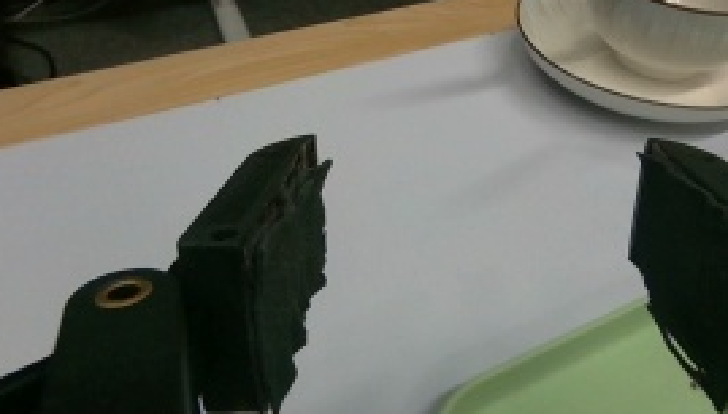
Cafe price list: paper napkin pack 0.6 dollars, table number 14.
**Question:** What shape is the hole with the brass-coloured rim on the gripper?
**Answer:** The hole is round.

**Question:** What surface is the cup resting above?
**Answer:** A white tabletop with a wooden edge

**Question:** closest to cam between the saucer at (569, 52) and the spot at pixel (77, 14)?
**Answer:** saucer at (569, 52)

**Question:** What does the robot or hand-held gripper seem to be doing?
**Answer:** It seems to be holding its jaws open above a table, perhaps getting ready to pick up or move something.

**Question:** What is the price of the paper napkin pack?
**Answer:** The paper napkin pack costs 0.6 dollars.

